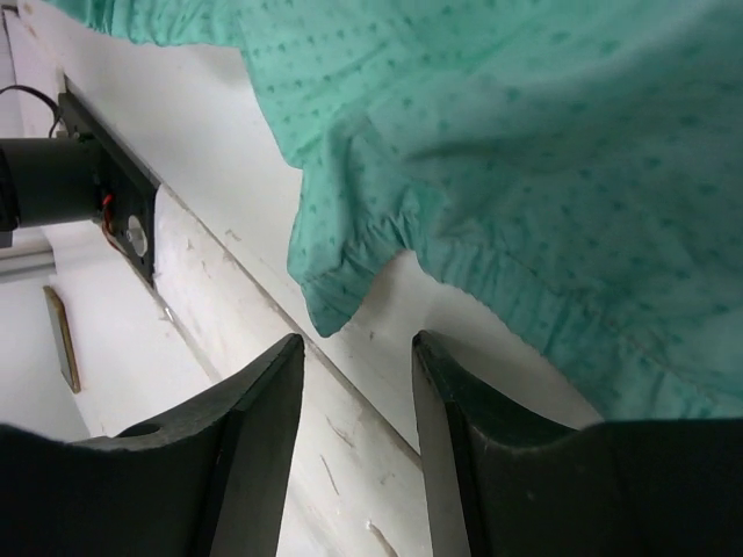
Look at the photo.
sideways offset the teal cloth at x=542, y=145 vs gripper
right by 41 millimetres
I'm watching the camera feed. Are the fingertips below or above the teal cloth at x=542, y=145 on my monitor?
below
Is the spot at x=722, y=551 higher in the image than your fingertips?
no
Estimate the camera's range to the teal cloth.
97 millimetres
